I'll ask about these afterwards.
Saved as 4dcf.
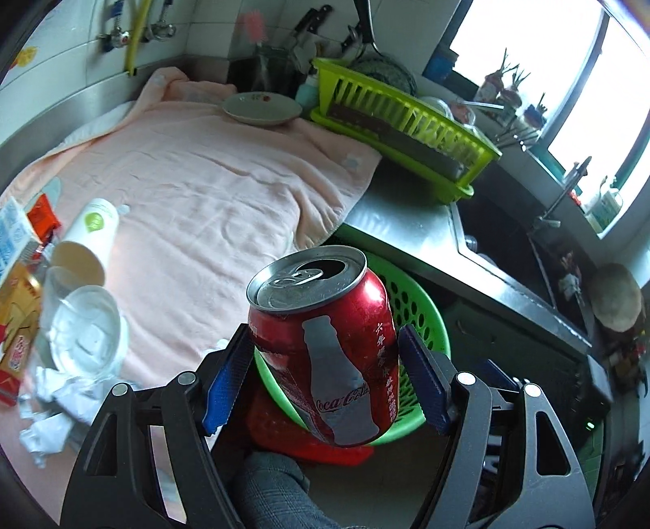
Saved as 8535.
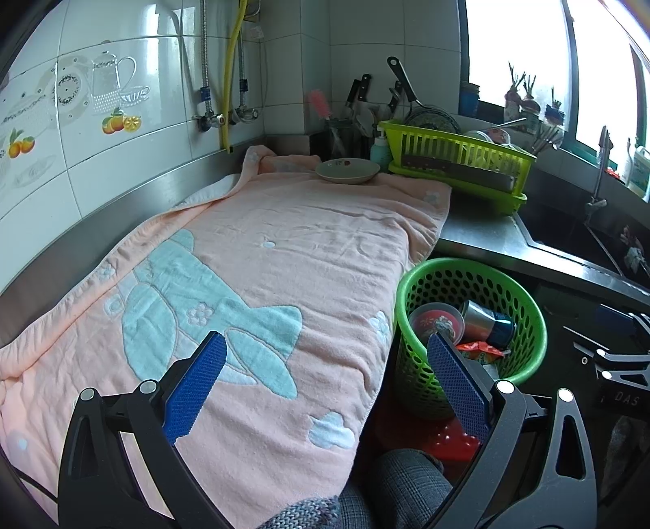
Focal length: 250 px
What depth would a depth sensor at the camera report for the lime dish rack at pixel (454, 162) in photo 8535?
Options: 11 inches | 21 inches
21 inches

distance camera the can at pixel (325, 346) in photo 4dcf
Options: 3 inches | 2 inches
3 inches

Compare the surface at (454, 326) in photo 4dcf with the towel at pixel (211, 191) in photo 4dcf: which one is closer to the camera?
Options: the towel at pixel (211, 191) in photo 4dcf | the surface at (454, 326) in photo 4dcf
the towel at pixel (211, 191) in photo 4dcf

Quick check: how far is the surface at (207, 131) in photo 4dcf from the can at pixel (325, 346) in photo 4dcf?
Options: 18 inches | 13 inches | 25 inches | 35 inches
18 inches

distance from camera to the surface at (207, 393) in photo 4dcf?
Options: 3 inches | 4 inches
3 inches

